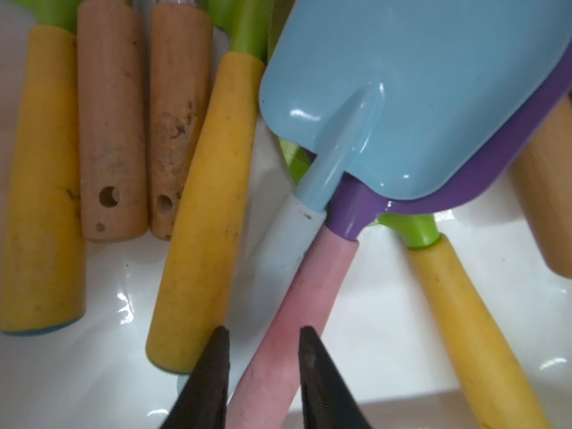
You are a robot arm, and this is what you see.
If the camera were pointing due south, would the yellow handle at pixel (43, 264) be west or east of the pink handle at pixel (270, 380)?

east

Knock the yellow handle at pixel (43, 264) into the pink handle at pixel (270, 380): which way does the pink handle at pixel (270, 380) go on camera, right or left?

right

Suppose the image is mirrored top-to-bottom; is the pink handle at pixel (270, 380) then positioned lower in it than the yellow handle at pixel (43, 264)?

no

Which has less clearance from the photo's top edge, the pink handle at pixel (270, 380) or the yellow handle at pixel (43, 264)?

the yellow handle

